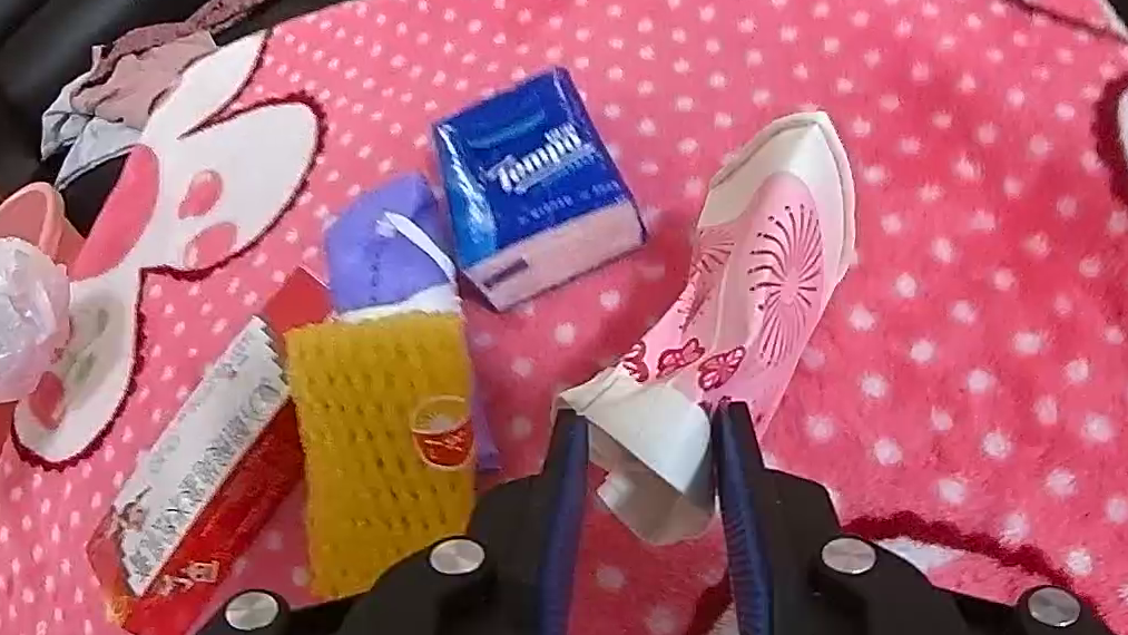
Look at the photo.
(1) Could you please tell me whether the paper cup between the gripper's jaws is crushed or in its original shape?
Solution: The paper cup is crushed and flattened.
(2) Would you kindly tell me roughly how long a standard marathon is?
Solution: About 42 kilometres.
(3) For this image, determine the depth of the purple packet near column 381, row 252. Round it. Answer in a sentence.
Solution: The camera is separated from the purple packet near column 381, row 252 by 0.19 meters.
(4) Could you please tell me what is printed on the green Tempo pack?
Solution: The Tempo pack is blue, with white lettering.
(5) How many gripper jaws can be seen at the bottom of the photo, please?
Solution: There are two gripper jaws.
(6) How far away does the pink paper cup near column 748, row 296 sit from the point where this was shot? Round it. Answer in a sentence.
Solution: Relative to the camera, the pink paper cup near column 748, row 296 sits at a depth of 0.13 meters.
(7) To grasp the blue tissue pack near column 537, row 185, what opening width is needed? Round it. Answer in a sentence.
Solution: The width across the blue tissue pack near column 537, row 185 works out to 0.05 meters.
